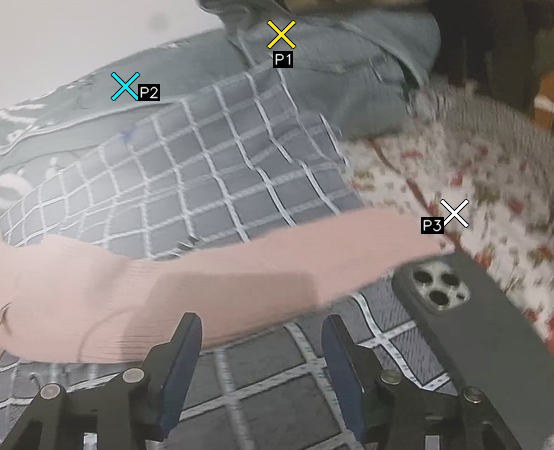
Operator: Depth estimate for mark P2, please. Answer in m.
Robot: 0.370 meters.
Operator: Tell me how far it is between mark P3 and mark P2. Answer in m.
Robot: 0.465 meters.
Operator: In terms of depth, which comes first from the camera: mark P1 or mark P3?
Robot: Mark P3.
